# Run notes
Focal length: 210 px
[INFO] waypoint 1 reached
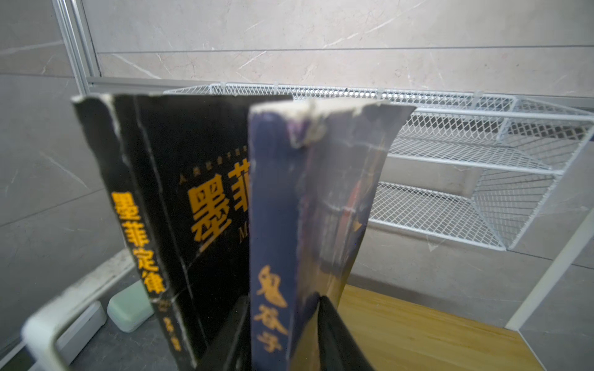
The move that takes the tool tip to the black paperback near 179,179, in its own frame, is 1.5 inches left, 2.1 inches up and 0.4 inches forward.
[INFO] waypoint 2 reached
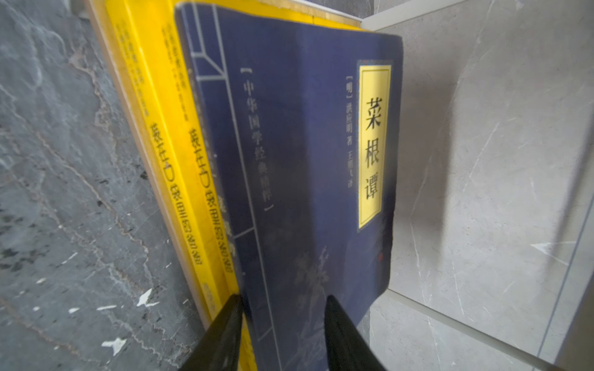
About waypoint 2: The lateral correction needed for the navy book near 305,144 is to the right.
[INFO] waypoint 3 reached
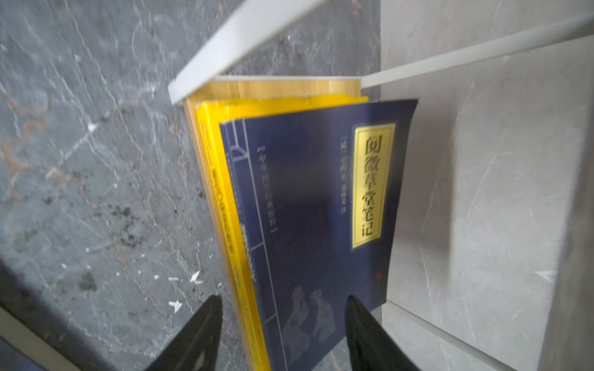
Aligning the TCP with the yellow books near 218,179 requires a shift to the left.
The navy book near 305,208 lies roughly 2.1 inches from the fingertips.
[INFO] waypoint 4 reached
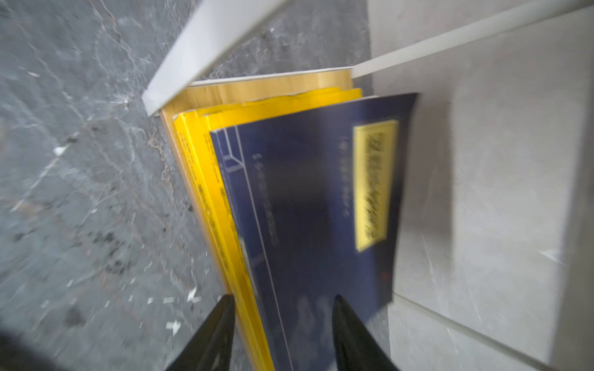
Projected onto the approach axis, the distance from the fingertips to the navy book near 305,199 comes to 1.8 inches.
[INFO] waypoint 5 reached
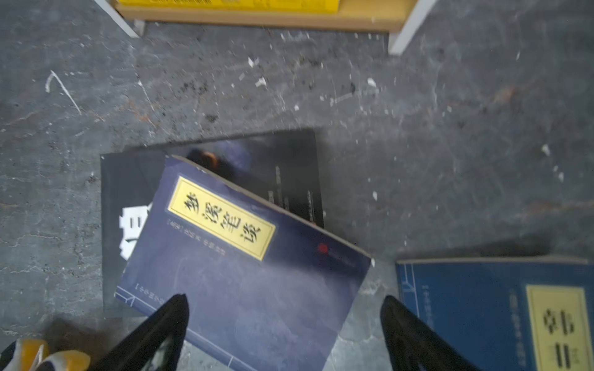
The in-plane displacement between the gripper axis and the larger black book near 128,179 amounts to 5.8 inches left and 0.1 inches up.
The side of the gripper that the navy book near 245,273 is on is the left.
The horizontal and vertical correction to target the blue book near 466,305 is 5.8 inches right and 2.7 inches down.
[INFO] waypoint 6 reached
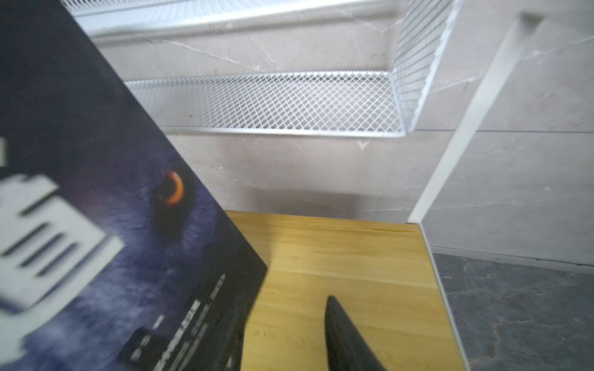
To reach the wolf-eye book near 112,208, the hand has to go left.
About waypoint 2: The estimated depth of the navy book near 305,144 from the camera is 3.7 inches.
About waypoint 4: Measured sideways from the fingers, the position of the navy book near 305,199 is 0.6 inches right.
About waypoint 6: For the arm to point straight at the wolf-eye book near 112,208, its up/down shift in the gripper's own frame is 1.5 inches up.
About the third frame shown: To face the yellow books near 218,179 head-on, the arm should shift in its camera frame up.
